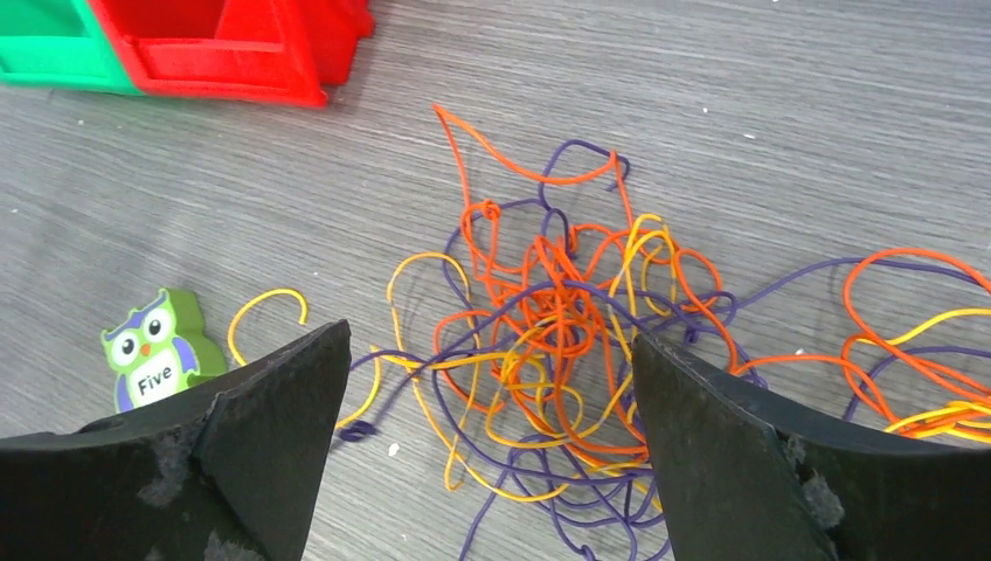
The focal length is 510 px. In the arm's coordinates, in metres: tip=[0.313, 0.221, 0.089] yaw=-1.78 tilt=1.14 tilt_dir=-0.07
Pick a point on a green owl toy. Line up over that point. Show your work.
Green owl toy: pixel (163, 357)
Going straight down, the gripper lands at: (535, 359)
Offset right in the image ≈ -0.187 m
Offset up in the image ≈ 0.004 m
Image right, in the arm's axes = (cos(yaw), sin(yaw)) = (cos(-1.78), sin(-1.78)) = (-0.208, -0.978)
Image up, in the arm's axes = (-sin(yaw), cos(yaw)) = (0.978, -0.208)
Move = offset right × image right + offset up × image up = -0.187 × (-0.208, -0.978) + 0.004 × (0.978, -0.208) = (0.043, 0.182) m
Goal = tip + move = (0.313, 0.221) + (0.043, 0.182) = (0.356, 0.403) m
Distance to move = √(0.043² + 0.182²) = 0.187 m
Lined up before the move (within 0.02 m)? 0.187 ≥ 0.02, so no
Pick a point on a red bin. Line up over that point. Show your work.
Red bin: pixel (228, 49)
Going straight down, the gripper lands at: (535, 359)
Offset right in the image ≈ -0.137 m
Offset up in the image ≈ 0.147 m
Image right, in the arm's axes = (cos(yaw), sin(yaw)) = (cos(-1.78), sin(-1.78)) = (-0.208, -0.978)
Image up, in the arm's axes = (-sin(yaw), cos(yaw)) = (0.978, -0.208)
Move = offset right × image right + offset up × image up = -0.137 × (-0.208, -0.978) + 0.147 × (0.978, -0.208) = (0.172, 0.103) m
Goal = tip + move = (0.313, 0.221) + (0.172, 0.103) = (0.485, 0.324) m
Distance to move = √(0.172² + 0.103²) = 0.200 m
Lined up before the move (within 0.02 m)? 0.200 ≥ 0.02, so no
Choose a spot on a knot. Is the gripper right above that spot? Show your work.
Knot: pixel (359, 429)
Going straight down, the gripper lands at: (535, 359)
Offset right in the image ≈ -0.086 m
Offset up in the image ≈ -0.029 m
Image right, in the arm's axes = (cos(yaw), sin(yaw)) = (cos(-1.78), sin(-1.78)) = (-0.208, -0.978)
Image up, in the arm's axes = (-sin(yaw), cos(yaw)) = (0.978, -0.208)
Move = offset right × image right + offset up × image up = -0.086 × (-0.208, -0.978) + (-0.029) × (0.978, -0.208) = (-0.010, 0.090) m
Goal = tip + move = (0.313, 0.221) + (-0.010, 0.090) = (0.303, 0.311) m
Distance to move = √((-0.010)² + 0.090²) = 0.091 m
Lined up (within 0.02 m)? 0.091 ≥ 0.02, so no
